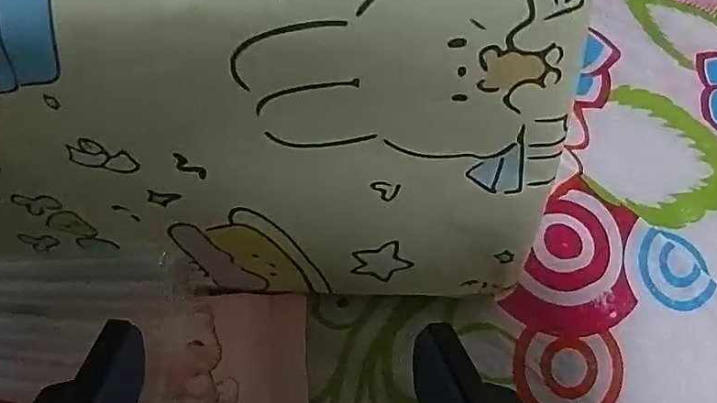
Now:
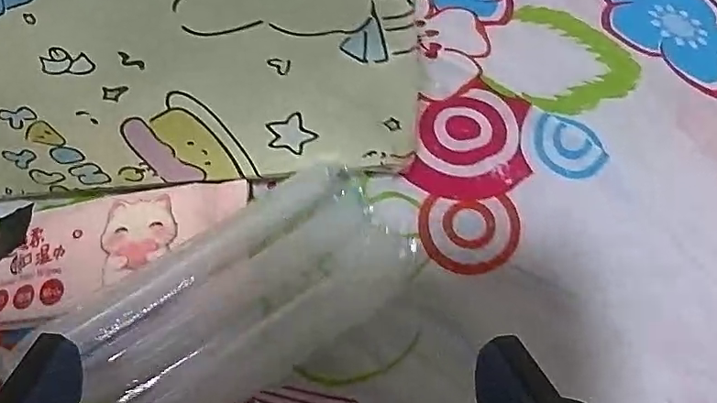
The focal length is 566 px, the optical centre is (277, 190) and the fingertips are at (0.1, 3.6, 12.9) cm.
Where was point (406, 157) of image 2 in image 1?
[509, 287]
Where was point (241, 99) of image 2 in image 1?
[327, 223]
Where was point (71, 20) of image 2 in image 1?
[111, 110]
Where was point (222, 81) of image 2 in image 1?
[306, 201]
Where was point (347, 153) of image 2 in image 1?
[443, 282]
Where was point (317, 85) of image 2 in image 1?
[427, 214]
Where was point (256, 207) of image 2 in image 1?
[324, 333]
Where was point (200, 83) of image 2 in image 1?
[276, 202]
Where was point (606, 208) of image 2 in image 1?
[710, 348]
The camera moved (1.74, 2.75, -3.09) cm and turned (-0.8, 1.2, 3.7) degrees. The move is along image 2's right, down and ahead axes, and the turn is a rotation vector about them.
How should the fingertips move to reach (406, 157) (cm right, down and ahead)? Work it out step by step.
Match in image 1: (509, 287)
Lens distortion: noticeable, but triangulation still works here
With the camera's turn undone = (509, 287) rotated by (0.8, -1.2, -3.7) degrees = (500, 263)
Shift in y = 263 - 157 = 106 px
Pixels from centre = 263 - 190 = 73 px
Depth = (focal length * move down - pixels from centre * move ahead) / shift = (566 * 2.75 - 73 * (-3.09)) / 106 = (1556.5 - (-225.57)) / 106 = 1782.07 / 106 = 16.8 cm
Right of the camera = (x - centre x) * depth / focal length = (406 - 277) * 16.8 / 566 = 3.8 cm
Down from the camera = (y - centre y) * depth / focal length = (157 - 190) * 16.8 / 566 = -1.0 cm
From the fingertips = (right, down, depth) - fingertips = (3.8, -1.0, 16.8) - (0.1, 3.6, 12.9) = (3.7, -4.6, 3.9) cm
Is that point where the fingertips would close? no
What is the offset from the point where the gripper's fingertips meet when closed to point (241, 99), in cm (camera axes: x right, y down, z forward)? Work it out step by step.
Match in image 1: (327, 223)
Lens distortion: small
With the camera's turn undone = (327, 223) rotated by (0.8, -1.2, -3.7) degrees = (317, 212)
Shift in y = 212 - 99 = 113 px
Pixels from centre = 212 - 190 = 22 px
Depth = (focal length * move down - pixels from centre * move ahead) / shift = (566 * 2.75 - 22 * (-3.09)) / 113 = (1556.5 - (-67.98)) / 113 = 1624.48 / 113 = 14.4 cm
Right of the camera = (x - centre x) * depth / focal length = (241 - 277) * 14.4 / 566 = -0.9 cm
Down from the camera = (y - centre y) * depth / focal length = (99 - 190) * 14.4 / 566 = -2.3 cm
From the fingertips = (right, down, depth) - fingertips = (-0.9, -2.3, 14.4) - (0.1, 3.6, 12.9) = (-1.0, -5.9, 1.5) cm
Is that point where the fingertips would close? no
